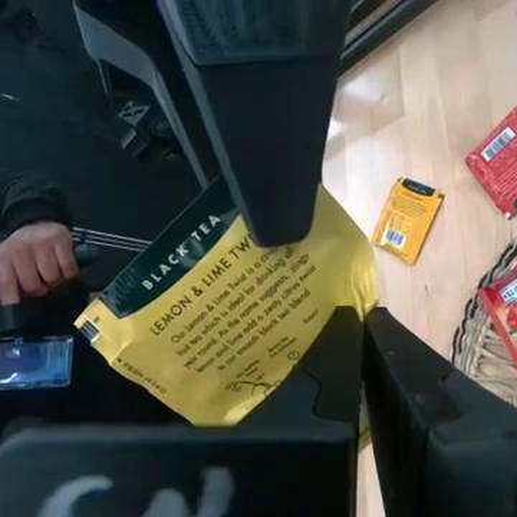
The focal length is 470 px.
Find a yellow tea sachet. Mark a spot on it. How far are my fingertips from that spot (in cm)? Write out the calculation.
Where the fingertips would meet: at (363, 333), depth ≈ 10.9 cm
Yellow tea sachet: at (204, 322), depth ≈ 11.2 cm
Forward = object depth − fingertip depth = 11.2 − 10.9 = 0.3 cm
Right of the fingertips ≈ -3.8 cm
Down from the fingertips ≈ -0.2 cm
Total distance = √(forward² + right² + down²) = √(0.3² + (-3.8)² + (-0.2)²) = 3.8 cm
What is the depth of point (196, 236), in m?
0.109
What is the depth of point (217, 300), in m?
0.111
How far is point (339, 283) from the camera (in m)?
0.113
